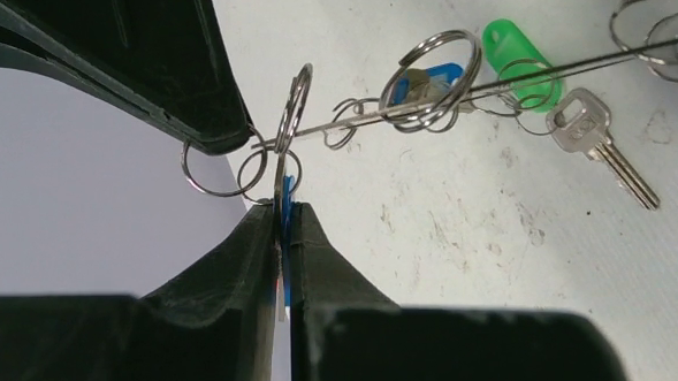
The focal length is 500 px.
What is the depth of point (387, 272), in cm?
38.2
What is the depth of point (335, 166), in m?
0.417
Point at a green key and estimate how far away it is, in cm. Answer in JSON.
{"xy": [515, 58], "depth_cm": 21.6}
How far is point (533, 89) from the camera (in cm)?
21.3
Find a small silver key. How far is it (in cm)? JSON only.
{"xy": [579, 132], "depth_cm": 20.0}
